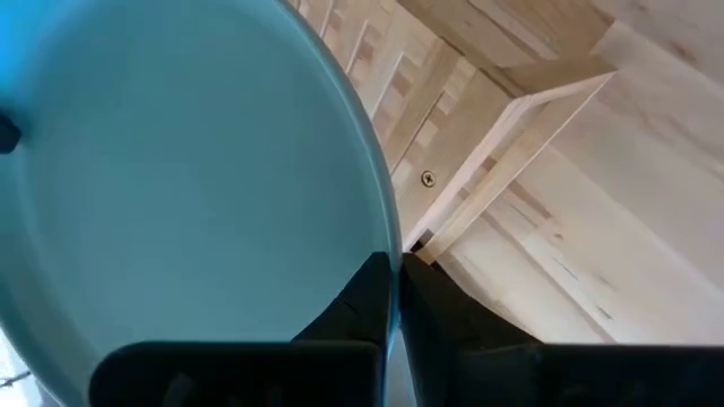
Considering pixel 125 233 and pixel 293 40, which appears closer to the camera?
pixel 293 40

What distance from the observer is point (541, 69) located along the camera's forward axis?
0.178m

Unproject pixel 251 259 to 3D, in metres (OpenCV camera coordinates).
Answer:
(-0.043, 0.020, 0.140)

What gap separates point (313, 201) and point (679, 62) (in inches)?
9.96

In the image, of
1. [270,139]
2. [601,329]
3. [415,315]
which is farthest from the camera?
[601,329]

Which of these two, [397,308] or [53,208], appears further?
[53,208]

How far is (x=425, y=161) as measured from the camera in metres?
0.178

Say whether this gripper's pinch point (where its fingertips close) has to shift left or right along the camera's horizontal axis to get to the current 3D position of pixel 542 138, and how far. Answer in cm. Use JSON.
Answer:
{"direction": "right", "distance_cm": 13.3}

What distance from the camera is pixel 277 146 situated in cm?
12.0

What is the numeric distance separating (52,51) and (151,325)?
0.373 feet

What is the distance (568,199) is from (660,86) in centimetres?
9.9

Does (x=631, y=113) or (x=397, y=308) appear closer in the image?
(x=397, y=308)

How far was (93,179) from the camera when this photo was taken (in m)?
0.151

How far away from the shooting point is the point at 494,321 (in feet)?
0.216

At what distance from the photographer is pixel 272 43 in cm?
10.3

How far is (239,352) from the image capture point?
35 millimetres

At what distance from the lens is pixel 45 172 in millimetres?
154

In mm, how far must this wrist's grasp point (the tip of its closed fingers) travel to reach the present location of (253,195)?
59

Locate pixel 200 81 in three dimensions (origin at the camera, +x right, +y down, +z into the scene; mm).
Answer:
(-54, -41, 121)

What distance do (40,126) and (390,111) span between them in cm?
14.9

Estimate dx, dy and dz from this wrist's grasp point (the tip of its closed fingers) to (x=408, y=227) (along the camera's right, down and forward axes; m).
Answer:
(0.014, -0.007, 0.092)

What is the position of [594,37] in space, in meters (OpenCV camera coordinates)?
(0.160, -0.117, 0.252)

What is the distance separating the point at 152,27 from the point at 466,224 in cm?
31.7

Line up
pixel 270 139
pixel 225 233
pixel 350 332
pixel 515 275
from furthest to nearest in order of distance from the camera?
pixel 515 275 → pixel 225 233 → pixel 270 139 → pixel 350 332

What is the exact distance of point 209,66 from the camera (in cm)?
11.6

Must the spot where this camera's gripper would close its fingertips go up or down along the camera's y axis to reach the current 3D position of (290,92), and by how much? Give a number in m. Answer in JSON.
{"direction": "up", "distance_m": 0.053}

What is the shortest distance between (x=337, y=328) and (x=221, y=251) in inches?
3.83
